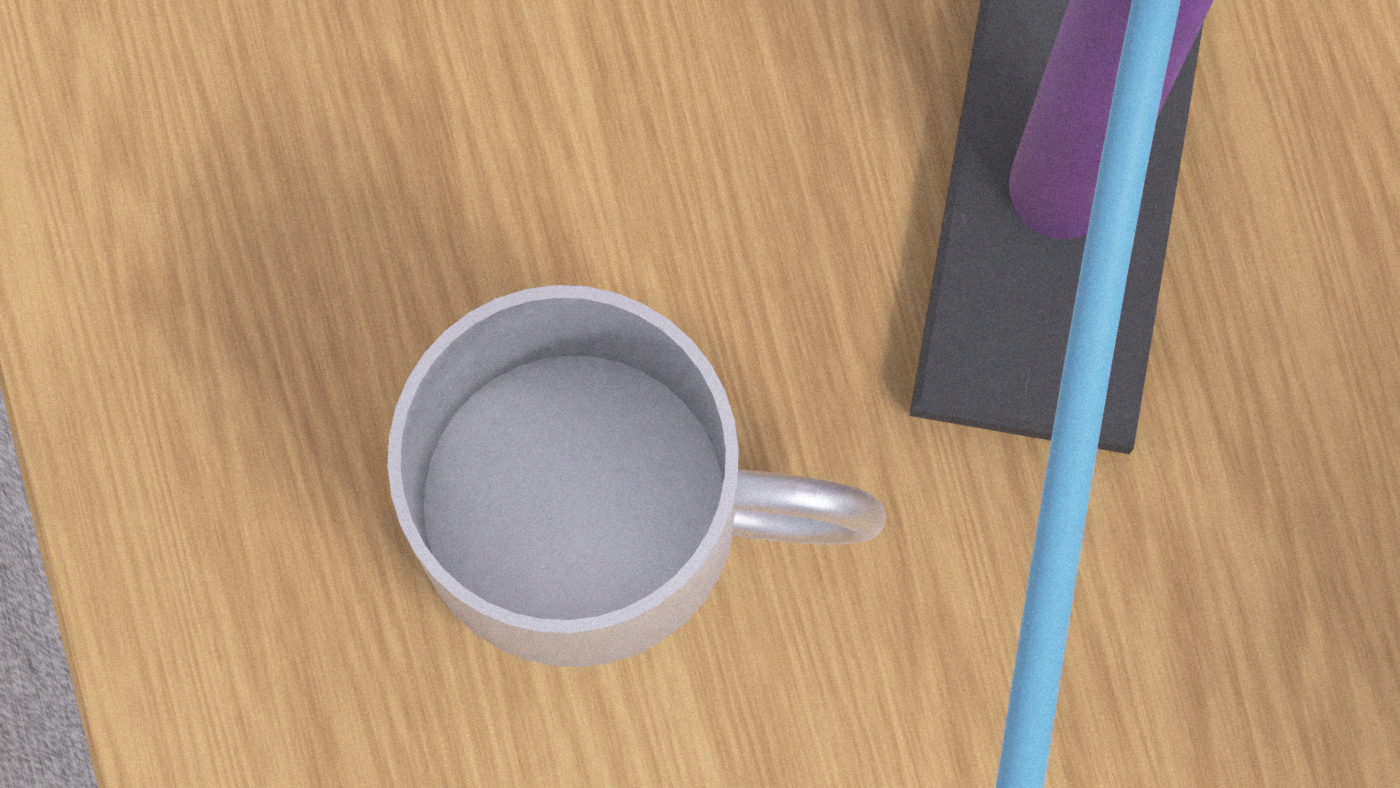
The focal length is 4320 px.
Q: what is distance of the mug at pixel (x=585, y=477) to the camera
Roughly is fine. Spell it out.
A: One hundred ten centimetres.
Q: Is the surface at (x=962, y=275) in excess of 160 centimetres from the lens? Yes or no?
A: No.
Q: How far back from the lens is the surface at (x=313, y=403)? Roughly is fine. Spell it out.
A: One hundred ten centimetres.
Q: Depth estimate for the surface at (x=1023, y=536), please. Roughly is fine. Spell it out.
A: One hundred ten centimetres.
